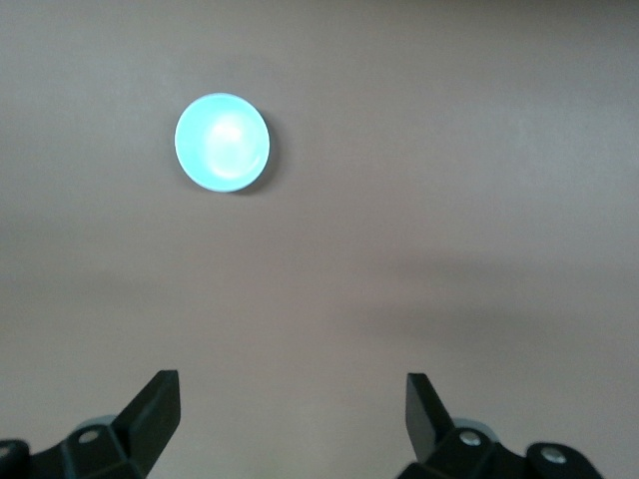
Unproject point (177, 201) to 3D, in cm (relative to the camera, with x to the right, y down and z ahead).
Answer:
(-20.3, -5.6, 54.0)

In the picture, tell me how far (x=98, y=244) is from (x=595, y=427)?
2.626 feet

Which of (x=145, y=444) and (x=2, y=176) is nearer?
(x=145, y=444)

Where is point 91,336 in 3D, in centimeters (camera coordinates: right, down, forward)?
(-34.6, 14.4, 57.4)

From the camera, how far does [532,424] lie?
0.597 metres

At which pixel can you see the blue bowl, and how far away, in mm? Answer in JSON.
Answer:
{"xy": [222, 142], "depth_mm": 524}

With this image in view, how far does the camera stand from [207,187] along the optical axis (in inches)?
19.94

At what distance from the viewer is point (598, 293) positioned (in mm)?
562

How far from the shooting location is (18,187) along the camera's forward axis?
53.5cm

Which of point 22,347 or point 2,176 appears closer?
point 2,176

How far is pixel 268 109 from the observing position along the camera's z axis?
52.0cm

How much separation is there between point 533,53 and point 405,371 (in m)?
0.479

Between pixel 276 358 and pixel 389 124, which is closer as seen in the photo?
pixel 389 124

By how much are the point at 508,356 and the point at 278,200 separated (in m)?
0.416

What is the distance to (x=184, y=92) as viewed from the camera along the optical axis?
0.515 metres

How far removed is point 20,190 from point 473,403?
733 millimetres

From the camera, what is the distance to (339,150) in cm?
52.9

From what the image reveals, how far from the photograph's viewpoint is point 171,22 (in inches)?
19.68
